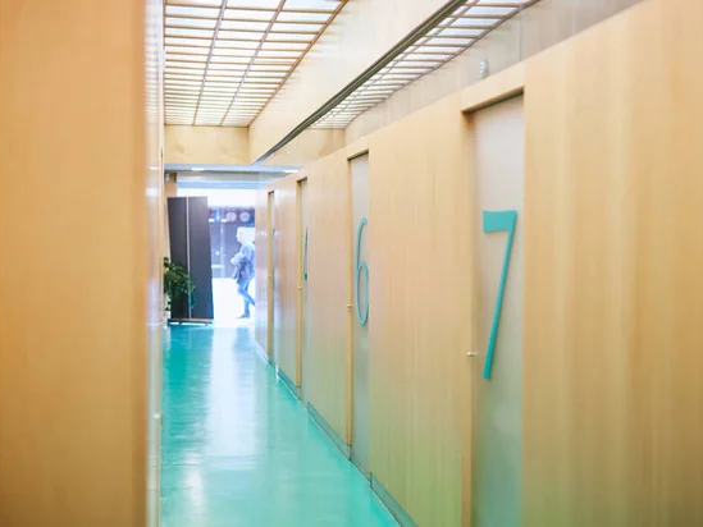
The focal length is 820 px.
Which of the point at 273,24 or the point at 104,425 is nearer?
the point at 104,425

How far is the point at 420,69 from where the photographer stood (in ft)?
18.5

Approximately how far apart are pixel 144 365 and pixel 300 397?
8790 millimetres

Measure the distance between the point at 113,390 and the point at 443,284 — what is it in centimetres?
328

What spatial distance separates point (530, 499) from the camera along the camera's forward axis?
12.3ft

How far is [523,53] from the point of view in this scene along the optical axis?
13.1 feet

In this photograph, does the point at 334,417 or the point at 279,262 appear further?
the point at 279,262

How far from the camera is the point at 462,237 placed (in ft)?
15.4

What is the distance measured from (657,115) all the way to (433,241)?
8.21 ft

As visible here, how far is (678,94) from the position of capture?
2.67 meters

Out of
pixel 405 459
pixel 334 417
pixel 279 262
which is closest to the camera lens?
pixel 405 459

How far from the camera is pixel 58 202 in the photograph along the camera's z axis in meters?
1.90

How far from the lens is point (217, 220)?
941 inches

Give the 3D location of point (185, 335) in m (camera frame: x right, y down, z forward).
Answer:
(-3.65, 1.59, 17.92)

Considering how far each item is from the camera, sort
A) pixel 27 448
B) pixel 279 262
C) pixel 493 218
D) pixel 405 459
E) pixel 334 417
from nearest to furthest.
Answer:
pixel 27 448
pixel 493 218
pixel 405 459
pixel 334 417
pixel 279 262

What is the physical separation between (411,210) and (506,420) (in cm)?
183

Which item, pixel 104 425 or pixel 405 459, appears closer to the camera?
pixel 104 425

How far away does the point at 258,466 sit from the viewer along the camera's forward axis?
24.6ft

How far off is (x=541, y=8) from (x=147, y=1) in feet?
6.86

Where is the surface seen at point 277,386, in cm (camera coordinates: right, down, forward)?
(-106, 176, 1166)

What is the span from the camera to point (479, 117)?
15.1ft

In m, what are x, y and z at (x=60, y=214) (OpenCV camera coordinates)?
(-0.68, -0.11, 1.90)

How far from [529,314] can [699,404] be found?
1.16 meters
